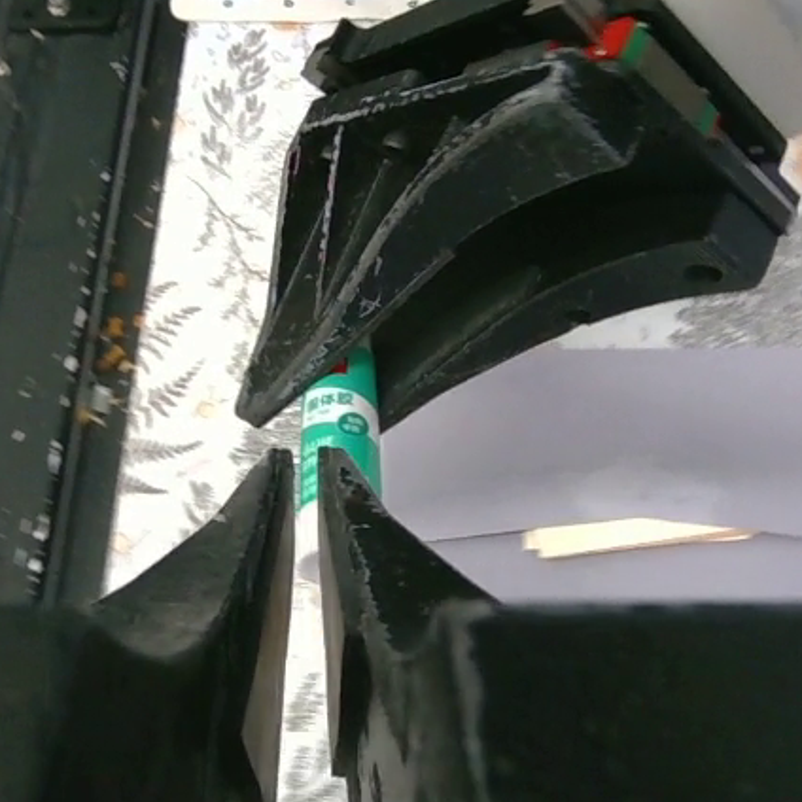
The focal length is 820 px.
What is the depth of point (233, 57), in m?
0.482
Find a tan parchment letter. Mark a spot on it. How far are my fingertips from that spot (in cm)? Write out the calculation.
Where the fingertips would meet: pixel (304, 467), depth ≈ 14.9 cm
Tan parchment letter: pixel (617, 538), depth ≈ 35.1 cm
Ahead = object depth − fingertip depth = 35.1 − 14.9 = 20.2 cm
Right of the fingertips ≈ 13.4 cm
Down from the fingertips ≈ 5.5 cm
Straight-line distance = √(ahead² + right² + down²) = √(20.2² + 13.4² + 5.5²) = 24.9 cm
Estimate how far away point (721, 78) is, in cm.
15.0
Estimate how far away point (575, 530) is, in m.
0.353
